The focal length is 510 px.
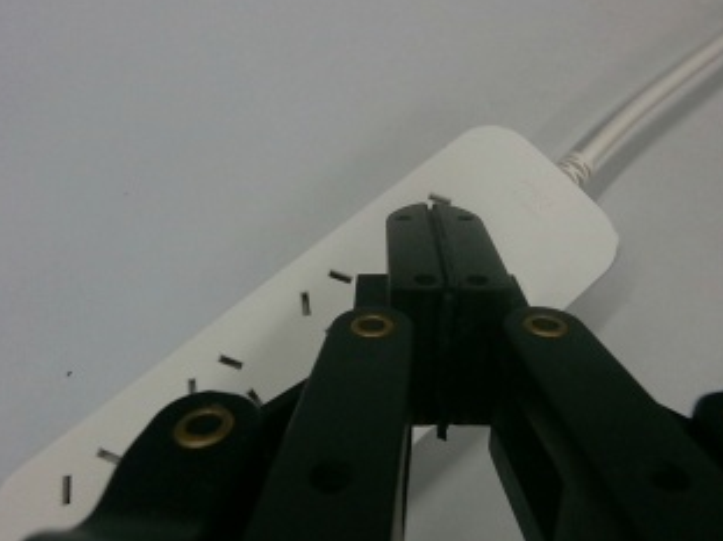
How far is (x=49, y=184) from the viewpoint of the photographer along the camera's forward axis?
219 mm

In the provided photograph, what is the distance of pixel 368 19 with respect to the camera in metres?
0.239

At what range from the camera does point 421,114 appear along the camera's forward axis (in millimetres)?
219

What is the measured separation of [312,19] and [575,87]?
12.6 centimetres

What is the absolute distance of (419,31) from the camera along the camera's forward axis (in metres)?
0.234

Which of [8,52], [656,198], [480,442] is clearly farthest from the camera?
[8,52]

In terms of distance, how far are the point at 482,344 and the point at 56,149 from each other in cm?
21.6

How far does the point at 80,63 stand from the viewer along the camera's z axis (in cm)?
24.0

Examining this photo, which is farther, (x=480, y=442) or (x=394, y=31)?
(x=394, y=31)

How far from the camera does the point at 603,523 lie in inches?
1.98

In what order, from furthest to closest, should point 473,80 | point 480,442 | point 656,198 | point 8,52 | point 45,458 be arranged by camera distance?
point 8,52, point 473,80, point 656,198, point 480,442, point 45,458

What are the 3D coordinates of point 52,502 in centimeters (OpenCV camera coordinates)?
(-8.6, 6.5, 14.6)

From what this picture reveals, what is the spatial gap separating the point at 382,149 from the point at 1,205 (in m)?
0.160

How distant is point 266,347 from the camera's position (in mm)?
157

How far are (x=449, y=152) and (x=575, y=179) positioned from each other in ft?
0.156

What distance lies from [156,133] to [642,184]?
20.7cm

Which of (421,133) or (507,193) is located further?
(421,133)

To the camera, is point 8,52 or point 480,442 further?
point 8,52

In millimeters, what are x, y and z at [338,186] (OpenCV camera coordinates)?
(-9, -34, 209)

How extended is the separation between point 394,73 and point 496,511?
183 mm

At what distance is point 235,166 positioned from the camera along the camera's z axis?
0.708 feet

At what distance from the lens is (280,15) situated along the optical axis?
0.243m

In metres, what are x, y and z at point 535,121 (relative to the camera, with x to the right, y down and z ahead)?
(0.076, -0.064, 0.214)
